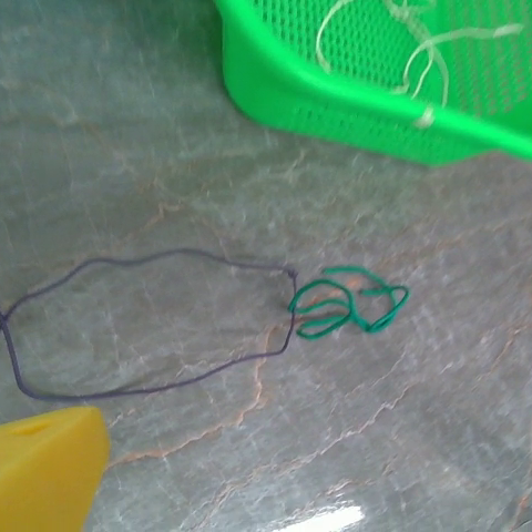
fingers to the green basket @ x=316, y=67 forward along the gripper's pointing direction - 5.9 inches
finger alignment to the green basket @ x=316, y=67 - left 0.2 inches, then up 2.7 inches
